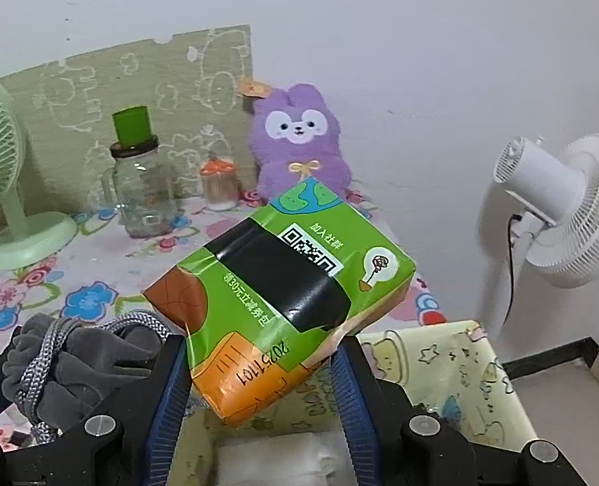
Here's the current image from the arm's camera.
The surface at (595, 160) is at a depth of 564 mm.
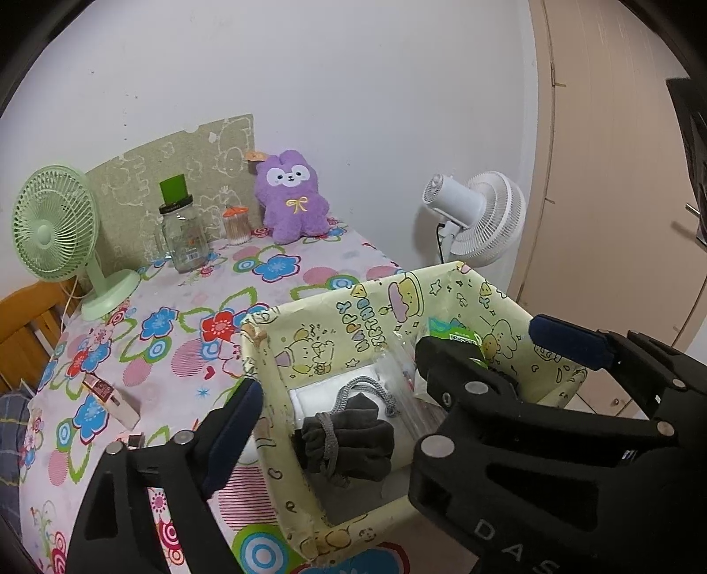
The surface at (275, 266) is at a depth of 442 mm.
